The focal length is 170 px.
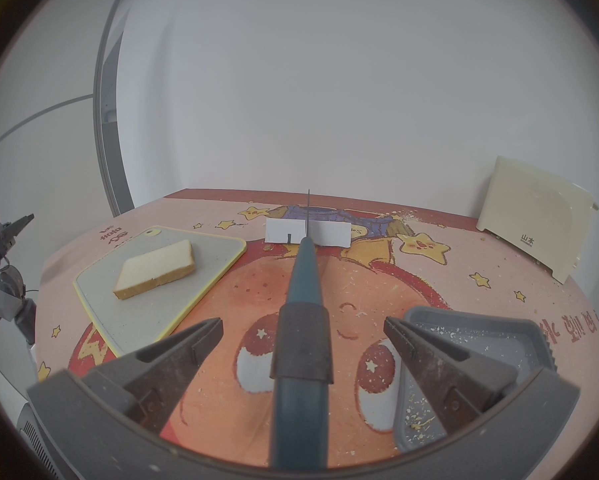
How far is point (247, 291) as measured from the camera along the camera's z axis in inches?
6.44

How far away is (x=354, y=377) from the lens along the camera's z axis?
9.2cm

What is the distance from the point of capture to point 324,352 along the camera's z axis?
0.065 metres

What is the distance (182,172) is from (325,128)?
2.001 ft

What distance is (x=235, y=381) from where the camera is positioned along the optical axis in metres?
0.091

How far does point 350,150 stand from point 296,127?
153 millimetres

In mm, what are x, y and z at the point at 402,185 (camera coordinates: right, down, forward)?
(249, -130, 365)

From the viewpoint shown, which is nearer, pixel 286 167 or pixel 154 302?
pixel 154 302

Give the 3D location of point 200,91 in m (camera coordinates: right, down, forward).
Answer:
(-0.345, -0.504, 0.421)

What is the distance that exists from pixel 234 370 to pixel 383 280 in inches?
6.24

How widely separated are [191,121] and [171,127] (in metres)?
0.146

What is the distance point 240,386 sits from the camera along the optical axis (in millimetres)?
87

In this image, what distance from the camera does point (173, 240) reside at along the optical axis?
0.251m

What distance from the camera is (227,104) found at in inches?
16.43

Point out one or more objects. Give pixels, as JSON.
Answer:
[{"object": "grey tray", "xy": [478, 332]}]

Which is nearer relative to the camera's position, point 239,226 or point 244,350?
point 244,350

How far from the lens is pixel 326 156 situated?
403 mm

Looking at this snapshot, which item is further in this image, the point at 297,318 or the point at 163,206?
the point at 163,206
